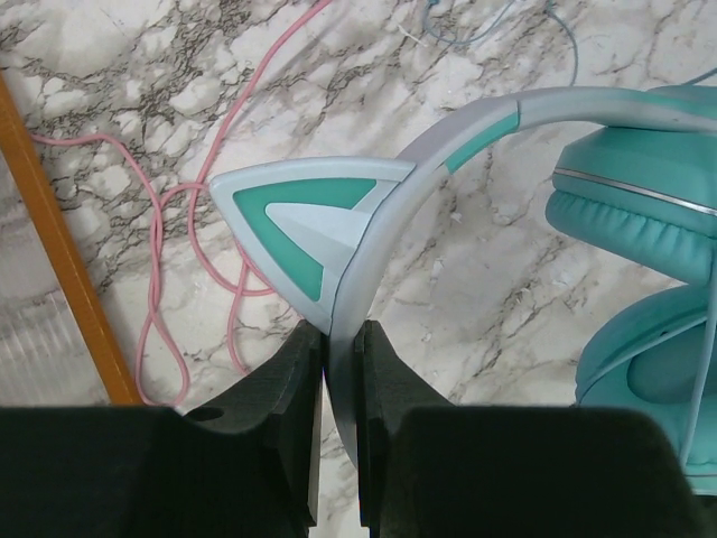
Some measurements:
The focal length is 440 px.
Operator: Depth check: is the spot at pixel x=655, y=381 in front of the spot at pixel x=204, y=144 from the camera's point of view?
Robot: Yes.
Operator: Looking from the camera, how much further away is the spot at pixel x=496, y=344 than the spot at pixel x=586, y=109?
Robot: Around 23.1 centimetres.
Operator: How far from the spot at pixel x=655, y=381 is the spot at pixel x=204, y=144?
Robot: Around 31.7 centimetres.
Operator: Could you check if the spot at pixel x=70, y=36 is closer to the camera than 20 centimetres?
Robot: No.
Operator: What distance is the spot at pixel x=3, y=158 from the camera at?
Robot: Around 33.4 centimetres.
